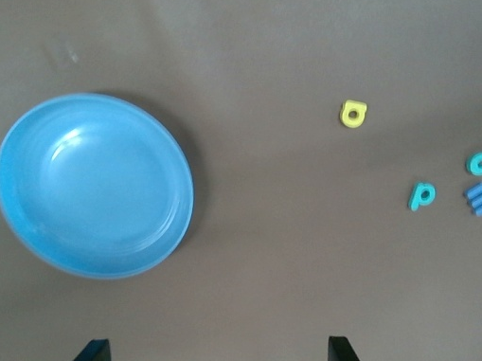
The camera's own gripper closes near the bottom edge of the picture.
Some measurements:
Relative to where the gripper currently aims, the blue plate at [95, 185] lies 151 millimetres left and 64 millimetres up.
The blue plate at [95, 185] is at a depth of 393 millimetres.
